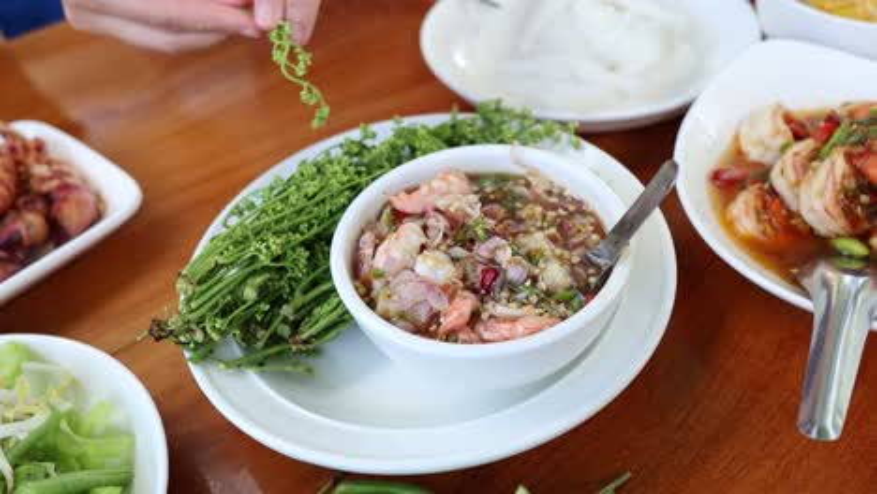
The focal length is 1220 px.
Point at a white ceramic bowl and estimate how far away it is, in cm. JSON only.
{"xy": [478, 356], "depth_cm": 51.1}
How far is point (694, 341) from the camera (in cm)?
59.4
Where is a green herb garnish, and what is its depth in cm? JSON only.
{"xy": [297, 240], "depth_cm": 58.5}
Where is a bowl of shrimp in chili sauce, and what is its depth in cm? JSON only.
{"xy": [478, 262], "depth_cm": 55.5}
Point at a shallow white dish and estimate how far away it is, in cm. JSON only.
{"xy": [450, 414], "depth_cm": 55.4}
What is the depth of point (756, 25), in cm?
75.9
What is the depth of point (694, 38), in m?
0.779
